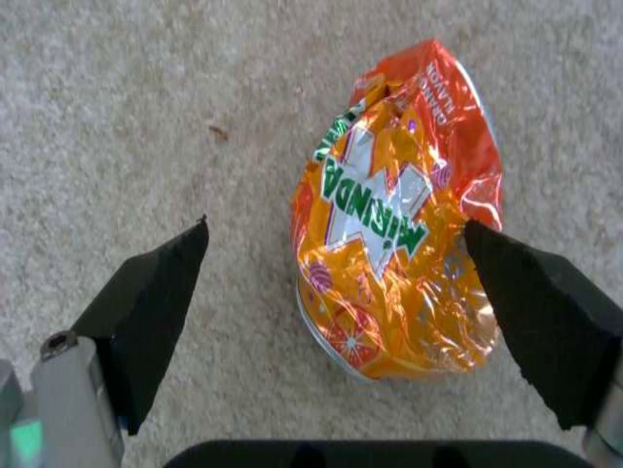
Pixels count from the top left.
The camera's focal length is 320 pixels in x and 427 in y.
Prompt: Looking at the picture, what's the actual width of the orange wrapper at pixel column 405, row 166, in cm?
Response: 8.4 cm.

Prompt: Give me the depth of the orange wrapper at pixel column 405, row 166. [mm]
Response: 116 mm.

